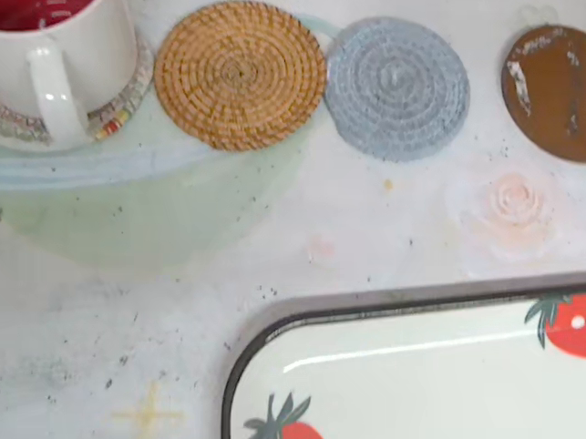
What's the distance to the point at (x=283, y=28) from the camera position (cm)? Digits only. 42.9
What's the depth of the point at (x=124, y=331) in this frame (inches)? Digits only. 14.3
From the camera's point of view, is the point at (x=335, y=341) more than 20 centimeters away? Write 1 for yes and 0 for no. 1
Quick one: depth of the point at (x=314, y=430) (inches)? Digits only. 13.4
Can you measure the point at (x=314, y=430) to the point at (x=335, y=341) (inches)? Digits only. 1.7
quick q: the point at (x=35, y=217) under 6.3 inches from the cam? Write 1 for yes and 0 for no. 0
